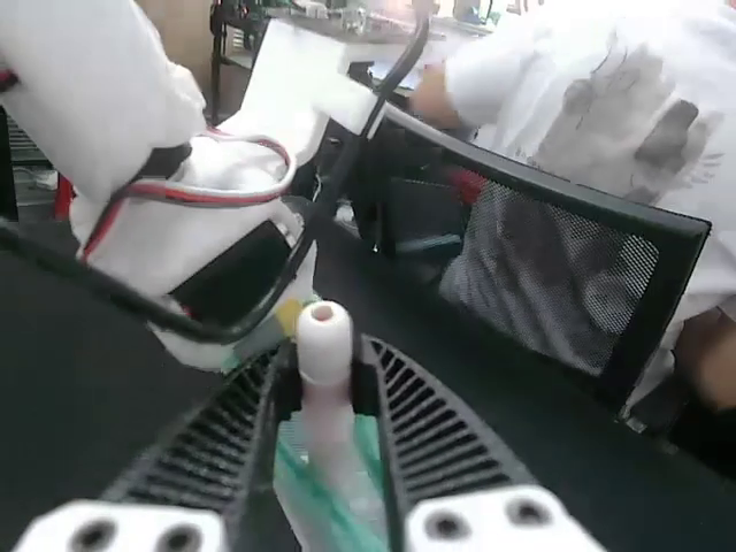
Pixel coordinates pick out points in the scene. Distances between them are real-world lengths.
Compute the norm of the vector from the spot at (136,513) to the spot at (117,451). 30.6 cm
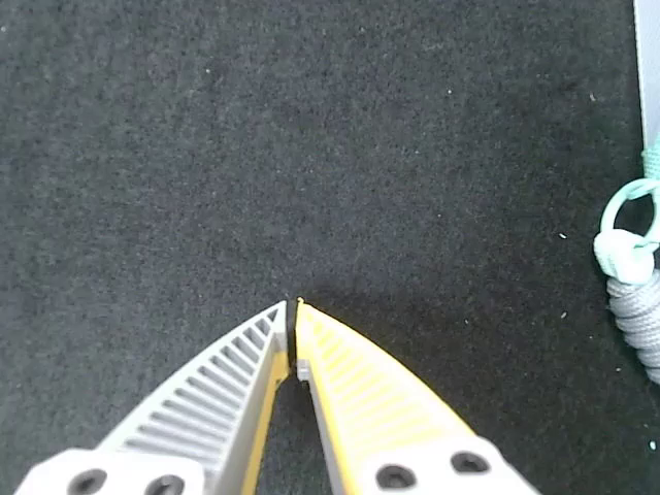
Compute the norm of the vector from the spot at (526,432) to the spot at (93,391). 14.3 cm
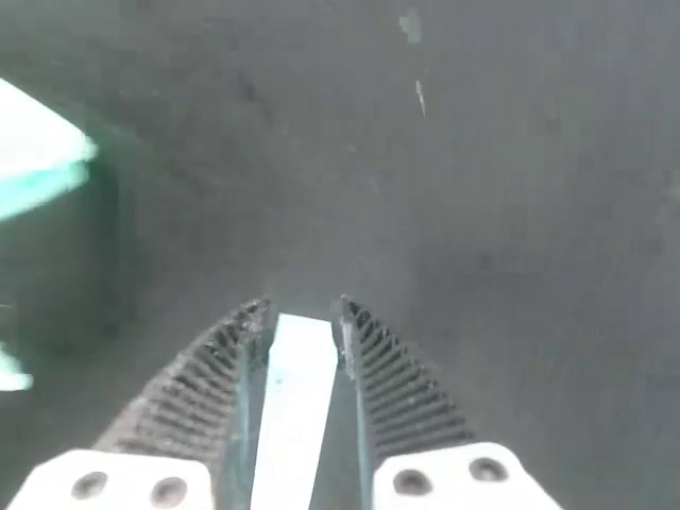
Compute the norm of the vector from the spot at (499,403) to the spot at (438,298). 6.5 cm
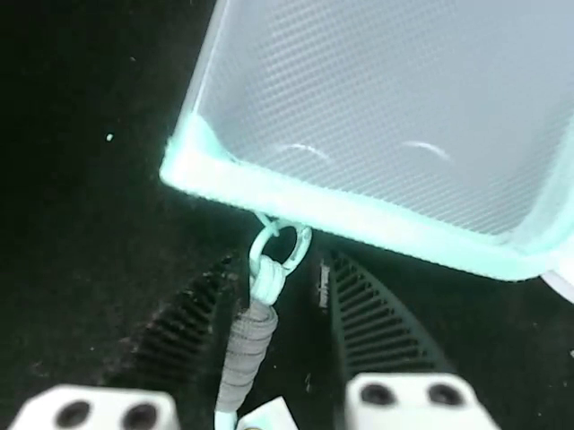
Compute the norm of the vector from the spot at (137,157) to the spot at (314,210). 5.8 cm
